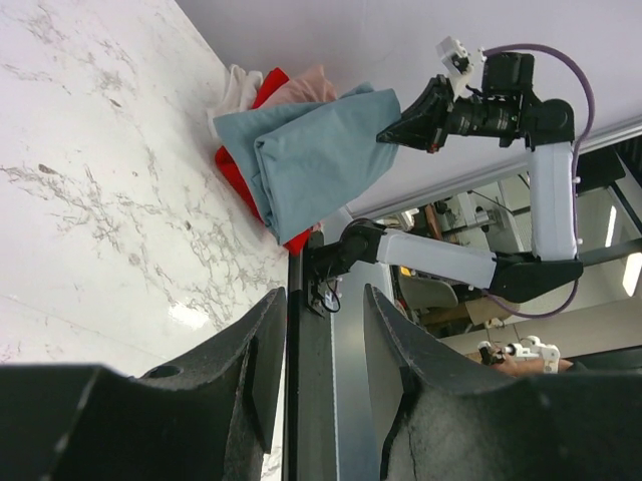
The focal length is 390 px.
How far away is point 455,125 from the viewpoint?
58.7cm

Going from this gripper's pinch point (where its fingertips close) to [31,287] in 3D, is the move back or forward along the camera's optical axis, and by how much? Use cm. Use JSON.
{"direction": "forward", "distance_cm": 13.9}

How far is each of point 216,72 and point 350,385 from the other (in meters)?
0.610

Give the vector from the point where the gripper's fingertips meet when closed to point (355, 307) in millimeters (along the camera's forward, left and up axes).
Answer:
(764, -68, -132)

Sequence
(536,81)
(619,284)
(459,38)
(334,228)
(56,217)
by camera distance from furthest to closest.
(619,284)
(334,228)
(536,81)
(459,38)
(56,217)

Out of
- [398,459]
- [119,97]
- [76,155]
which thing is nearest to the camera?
[398,459]

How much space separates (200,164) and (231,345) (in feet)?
1.576

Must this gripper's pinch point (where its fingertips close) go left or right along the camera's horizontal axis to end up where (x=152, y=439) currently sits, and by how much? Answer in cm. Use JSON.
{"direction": "left", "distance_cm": 1.8}

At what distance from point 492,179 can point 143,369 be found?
0.893 meters

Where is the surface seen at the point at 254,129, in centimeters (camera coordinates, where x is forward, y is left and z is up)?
(52.5, 9.7, 15.0)

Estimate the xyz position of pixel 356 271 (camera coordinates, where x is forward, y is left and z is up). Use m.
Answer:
(1.005, -0.076, -0.074)

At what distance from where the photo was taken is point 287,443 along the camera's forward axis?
20.61 inches

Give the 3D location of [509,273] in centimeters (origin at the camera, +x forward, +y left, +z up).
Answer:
(60.8, -28.3, -4.8)

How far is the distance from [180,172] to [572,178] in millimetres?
552

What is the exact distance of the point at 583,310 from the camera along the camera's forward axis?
3950 mm

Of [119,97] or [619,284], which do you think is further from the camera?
[619,284]

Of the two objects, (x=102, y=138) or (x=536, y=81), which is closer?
(x=102, y=138)

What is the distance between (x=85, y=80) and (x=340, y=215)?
69.5 centimetres

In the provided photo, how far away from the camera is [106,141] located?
39.2 cm

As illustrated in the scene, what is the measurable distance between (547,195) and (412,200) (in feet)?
1.562

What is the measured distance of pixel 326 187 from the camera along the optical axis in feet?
2.024

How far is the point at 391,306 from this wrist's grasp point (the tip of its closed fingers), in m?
0.038

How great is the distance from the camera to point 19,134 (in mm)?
314

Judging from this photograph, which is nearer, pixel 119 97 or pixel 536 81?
pixel 119 97

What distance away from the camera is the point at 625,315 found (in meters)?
3.780

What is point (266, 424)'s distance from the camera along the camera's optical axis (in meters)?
0.099

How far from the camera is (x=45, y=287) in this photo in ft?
0.975
